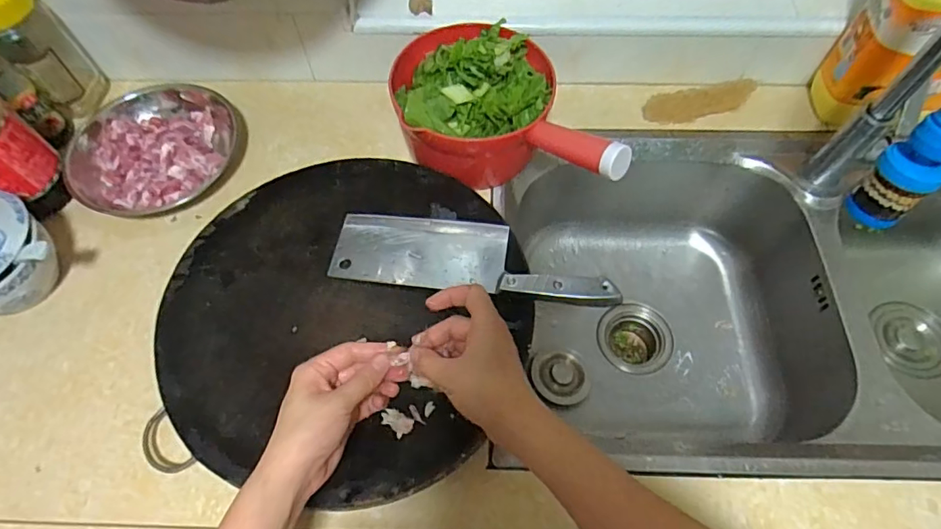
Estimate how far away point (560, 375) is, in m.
0.727
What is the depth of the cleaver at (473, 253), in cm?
55.1
